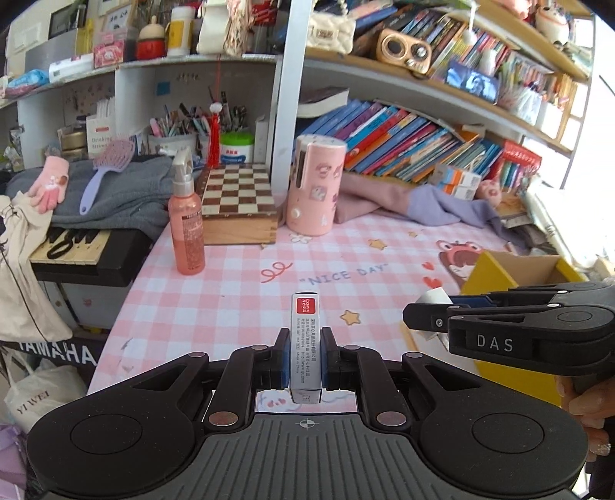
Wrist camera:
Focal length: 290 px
Operator: Need depth of the pink spray bottle from the camera. Report lengths in metres.
Robot: about 0.331 meters
